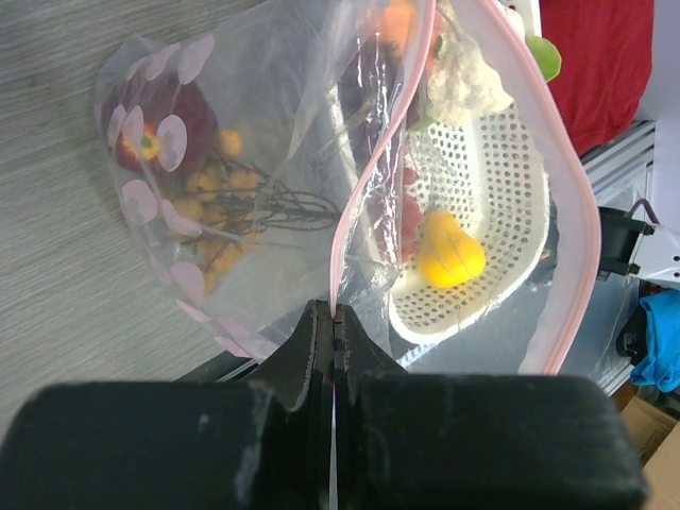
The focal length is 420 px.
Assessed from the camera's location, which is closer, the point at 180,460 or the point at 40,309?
the point at 180,460

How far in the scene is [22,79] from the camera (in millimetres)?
286

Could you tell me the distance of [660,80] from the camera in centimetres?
66.3

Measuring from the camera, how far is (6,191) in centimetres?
30.0

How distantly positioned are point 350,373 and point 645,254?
522 mm

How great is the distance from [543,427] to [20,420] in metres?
0.04

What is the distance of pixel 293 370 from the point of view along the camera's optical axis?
0.280 ft

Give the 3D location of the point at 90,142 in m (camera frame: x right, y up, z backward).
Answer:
(-0.192, 0.088, -0.316)

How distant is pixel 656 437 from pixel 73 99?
1.42m

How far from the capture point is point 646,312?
0.81m

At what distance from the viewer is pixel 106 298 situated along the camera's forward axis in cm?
35.5

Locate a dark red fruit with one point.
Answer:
(154,132)

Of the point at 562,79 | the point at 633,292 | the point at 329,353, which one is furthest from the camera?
the point at 633,292

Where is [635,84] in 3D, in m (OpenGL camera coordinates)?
(0.409, 0.240, -0.572)

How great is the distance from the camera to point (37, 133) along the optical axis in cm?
29.9

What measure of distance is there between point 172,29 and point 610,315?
0.89 m

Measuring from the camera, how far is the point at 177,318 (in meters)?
0.39

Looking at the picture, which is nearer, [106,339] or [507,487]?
[507,487]
